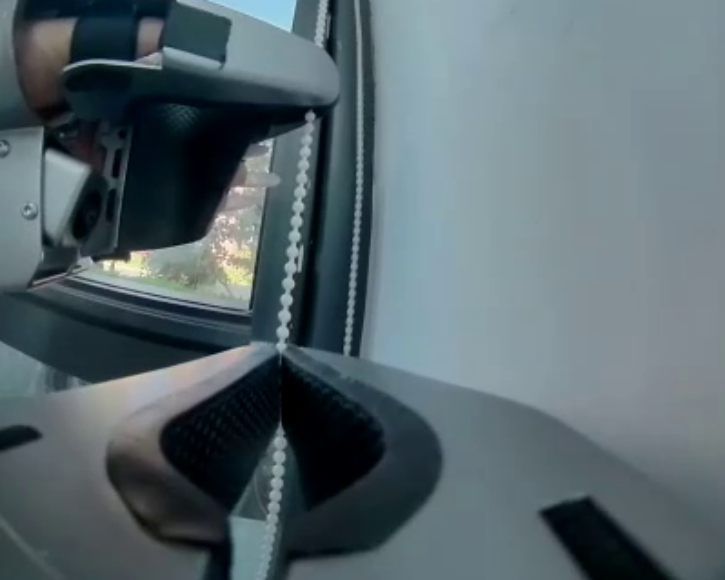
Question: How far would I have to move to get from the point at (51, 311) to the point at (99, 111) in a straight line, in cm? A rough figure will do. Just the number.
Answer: 25

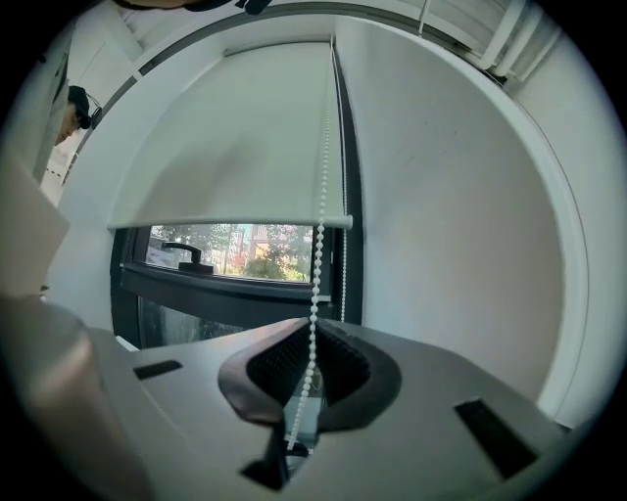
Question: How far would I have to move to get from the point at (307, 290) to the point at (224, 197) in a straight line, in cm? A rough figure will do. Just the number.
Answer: 23

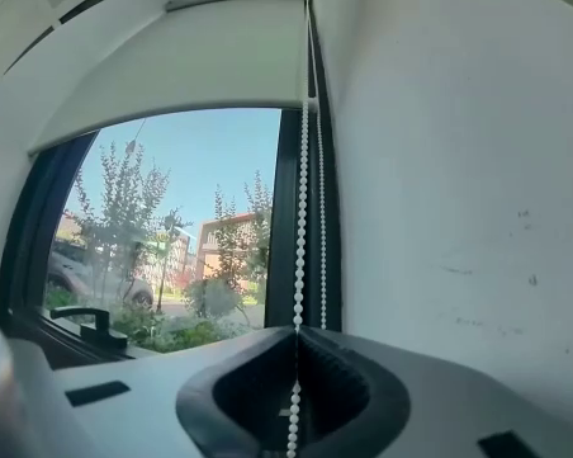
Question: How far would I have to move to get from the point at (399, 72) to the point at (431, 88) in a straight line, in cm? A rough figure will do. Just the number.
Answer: 4

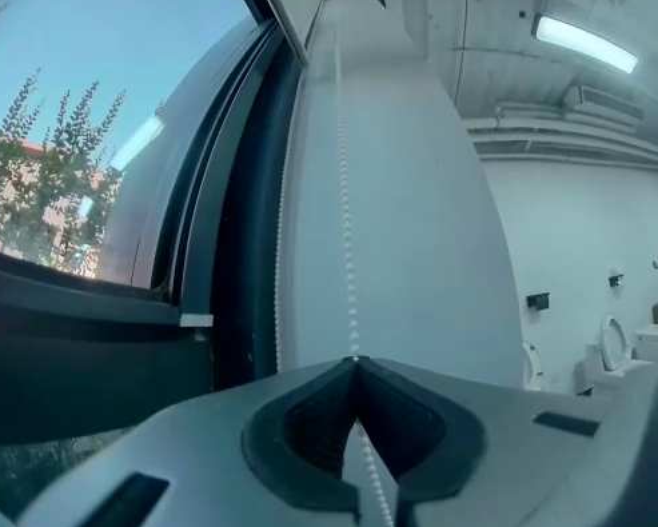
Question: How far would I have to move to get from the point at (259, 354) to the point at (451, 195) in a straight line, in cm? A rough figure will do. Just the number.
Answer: 23

